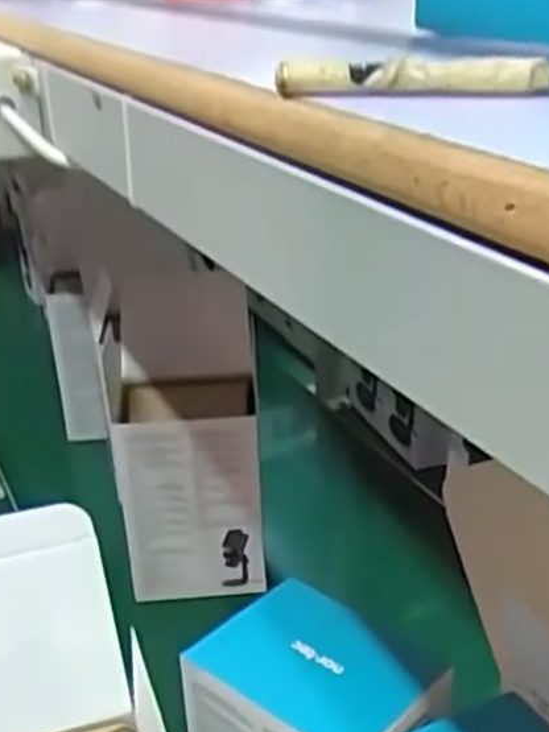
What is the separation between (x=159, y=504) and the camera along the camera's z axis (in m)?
0.964

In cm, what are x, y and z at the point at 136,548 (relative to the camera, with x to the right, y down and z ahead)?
(-15.4, 20.4, 98.9)

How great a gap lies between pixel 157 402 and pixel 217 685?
0.463 m

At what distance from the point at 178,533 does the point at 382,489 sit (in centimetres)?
35.0

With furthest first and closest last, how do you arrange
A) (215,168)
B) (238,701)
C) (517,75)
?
1. (238,701)
2. (215,168)
3. (517,75)

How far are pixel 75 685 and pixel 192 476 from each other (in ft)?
1.207

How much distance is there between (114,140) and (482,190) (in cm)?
24.1

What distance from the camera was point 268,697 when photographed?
0.552 metres

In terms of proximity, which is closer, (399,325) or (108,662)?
(399,325)

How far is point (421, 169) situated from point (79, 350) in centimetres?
116.6

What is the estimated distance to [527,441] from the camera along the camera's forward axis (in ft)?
0.549

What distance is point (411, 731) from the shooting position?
0.525m

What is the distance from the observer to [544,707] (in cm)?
52.1

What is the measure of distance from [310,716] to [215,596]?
19.27 inches

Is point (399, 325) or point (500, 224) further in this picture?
point (399, 325)

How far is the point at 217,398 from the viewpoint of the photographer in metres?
1.012

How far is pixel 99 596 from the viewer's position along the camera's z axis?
1.893 feet

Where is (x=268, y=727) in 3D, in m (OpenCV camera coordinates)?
(-0.004, 0.228, 0.546)

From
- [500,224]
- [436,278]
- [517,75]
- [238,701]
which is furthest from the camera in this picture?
[238,701]

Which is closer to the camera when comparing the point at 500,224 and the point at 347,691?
the point at 500,224

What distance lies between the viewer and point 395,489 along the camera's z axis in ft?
3.928

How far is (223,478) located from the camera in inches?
37.70

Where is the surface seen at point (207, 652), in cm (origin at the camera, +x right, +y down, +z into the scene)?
(-4.6, 19.9, 60.7)
